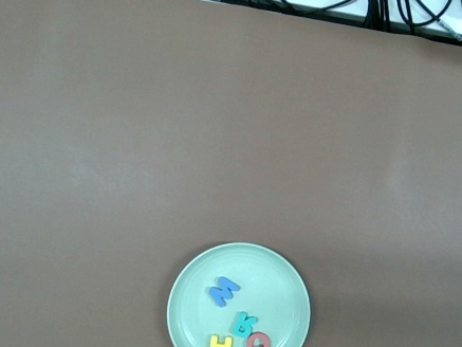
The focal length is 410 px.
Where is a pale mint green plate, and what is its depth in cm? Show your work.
Pixel: (273, 293)
Opposite edges: (167, 313), (310, 313)
Span in the image = 310 - 167 = 143 px
True span ~ 20.0 cm
Depth = focal length * true span / span in the image = 410 * 20.0 / 143 = 57.3 cm
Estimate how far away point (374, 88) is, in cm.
61.0
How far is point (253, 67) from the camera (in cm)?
59.2
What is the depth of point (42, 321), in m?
0.571
